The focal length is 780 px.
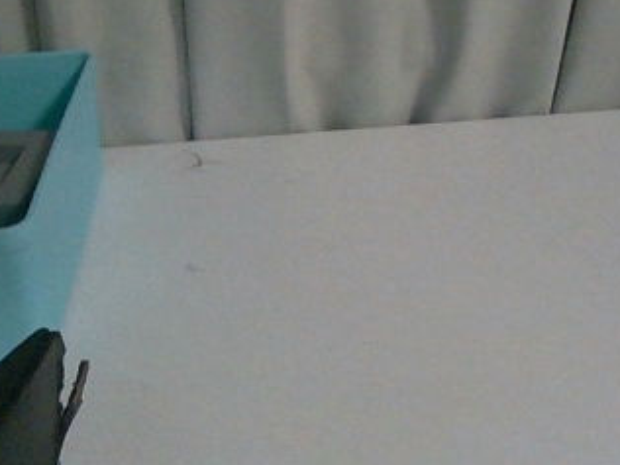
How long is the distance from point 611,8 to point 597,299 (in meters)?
0.271

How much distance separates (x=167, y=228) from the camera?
58.3cm

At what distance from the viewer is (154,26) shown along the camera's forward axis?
2.006ft

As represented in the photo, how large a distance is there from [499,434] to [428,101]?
0.354 m

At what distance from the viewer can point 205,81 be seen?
0.646m

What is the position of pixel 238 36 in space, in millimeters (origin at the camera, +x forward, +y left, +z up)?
(619, 58, 159)

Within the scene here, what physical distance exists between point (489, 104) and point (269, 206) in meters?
0.241

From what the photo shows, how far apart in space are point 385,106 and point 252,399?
0.334 metres

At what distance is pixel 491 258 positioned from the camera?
553mm

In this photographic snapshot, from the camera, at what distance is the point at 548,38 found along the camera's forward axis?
0.654 meters

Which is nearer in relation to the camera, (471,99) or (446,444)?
(446,444)

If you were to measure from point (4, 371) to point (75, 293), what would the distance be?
1.486ft

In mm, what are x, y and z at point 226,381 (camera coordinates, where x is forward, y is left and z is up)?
(462, 49, -86)

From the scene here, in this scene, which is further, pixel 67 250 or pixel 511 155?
pixel 511 155

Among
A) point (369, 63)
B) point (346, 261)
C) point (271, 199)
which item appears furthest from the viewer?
point (369, 63)

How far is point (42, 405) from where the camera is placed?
93 millimetres

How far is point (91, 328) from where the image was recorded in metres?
0.496

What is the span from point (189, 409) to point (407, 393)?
12.3 centimetres

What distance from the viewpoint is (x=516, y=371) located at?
18.43 inches

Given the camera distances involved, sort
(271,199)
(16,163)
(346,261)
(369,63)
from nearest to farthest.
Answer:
(16,163) < (346,261) < (271,199) < (369,63)

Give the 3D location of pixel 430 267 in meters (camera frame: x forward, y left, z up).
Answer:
(0.545, -0.083, -0.023)

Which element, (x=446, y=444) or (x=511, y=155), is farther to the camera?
(x=511, y=155)

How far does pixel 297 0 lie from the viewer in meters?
0.605
